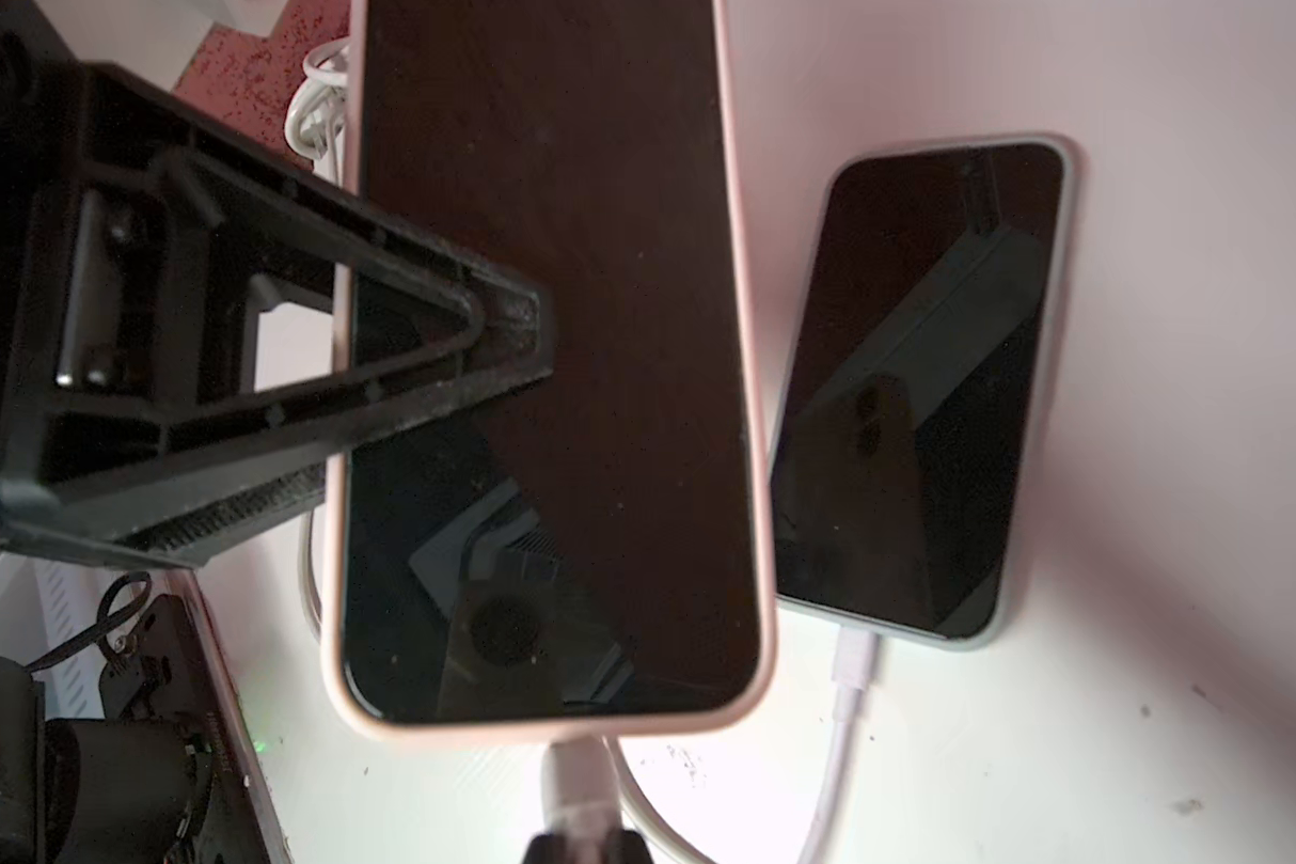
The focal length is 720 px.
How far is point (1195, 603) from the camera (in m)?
0.181
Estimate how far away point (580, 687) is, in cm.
11.6
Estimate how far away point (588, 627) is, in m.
0.118
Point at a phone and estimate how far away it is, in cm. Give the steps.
Location: (935, 270)
Edge pixels: (872, 625), (960, 146)
Span in the image = √((960 - 872)² + (625 - 146)²) = 487 px
Actual span ≈ 14.8 cm
Depth = focal length · actual span / span in the image = 720 · 14.8 / 487 = 21.9 cm
